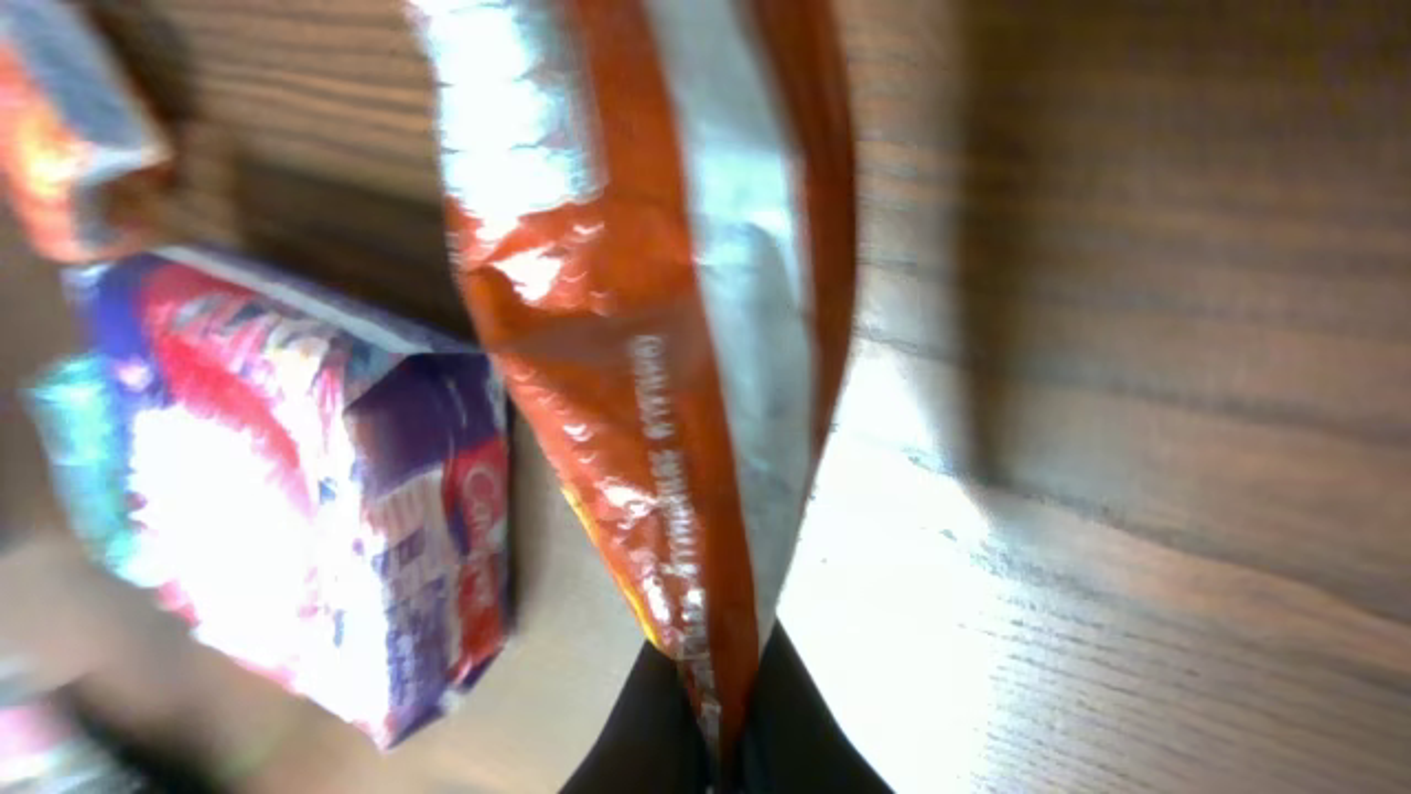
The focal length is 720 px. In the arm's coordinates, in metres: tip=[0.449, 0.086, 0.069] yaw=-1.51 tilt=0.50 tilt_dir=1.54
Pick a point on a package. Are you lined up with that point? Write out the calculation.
Package: pixel (272, 420)
Where the gripper would land: (868, 439)
Error right in the picture ≈ -0.135 m
Error up in the picture ≈ -0.005 m, after correcting for the viewing angle (in raw pixels, the point is above the landing spot)
Picture right, in the arm's axes = (cos(yaw), sin(yaw)) = (cos(-1.51), sin(-1.51)) = (0.061, -0.998)
Picture up, in the arm's axes = (-sin(yaw), cos(yaw)) = (0.998, 0.061)
Move = error right × picture right + error up × picture up = -0.135 × (0.061, -0.998) + (-0.005) × (0.998, 0.061) = (-0.013, 0.134) m
Target = tip + move = (0.449, 0.086) + (-0.013, 0.134) = (0.436, 0.220) m
Distance to move = √((-0.013)² + 0.134²) = 0.135 m
Lined up (within 0.02 m)? 0.135 ≥ 0.02, so no
